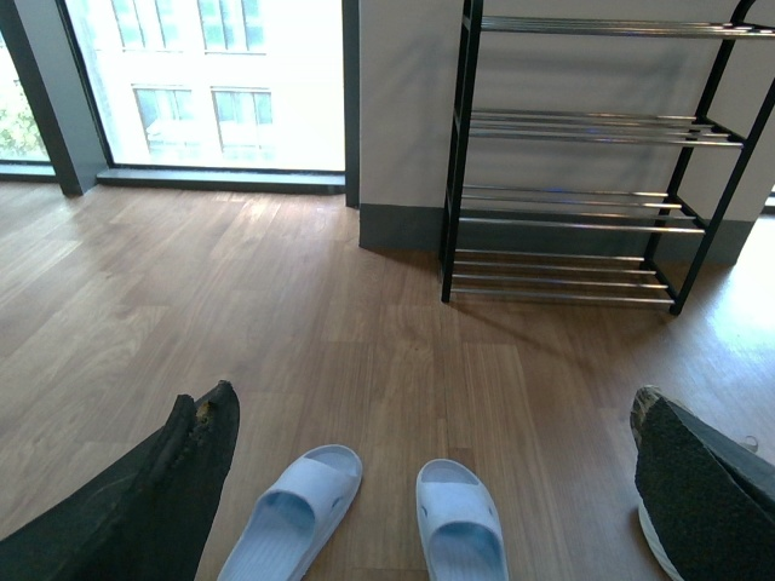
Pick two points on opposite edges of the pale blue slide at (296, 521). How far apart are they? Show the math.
Actual size ≈ 9.9 cm
Edges: (259, 498), (326, 541)
Size in pixels = √((326 − 259)² + (541 − 498)²) = 80 px
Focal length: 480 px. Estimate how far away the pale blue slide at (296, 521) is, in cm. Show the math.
Depth = focal length × actual size / size in pixels = 480 × 9.9 / 80 = 59.4 cm
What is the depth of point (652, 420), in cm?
9.0
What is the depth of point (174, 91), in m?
1.776
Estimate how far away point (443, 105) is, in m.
1.030
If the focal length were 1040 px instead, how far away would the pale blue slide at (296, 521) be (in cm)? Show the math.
Depth = focal length × actual size / size in pixels = 1040 × 9.9 / 80 = 128.7 cm
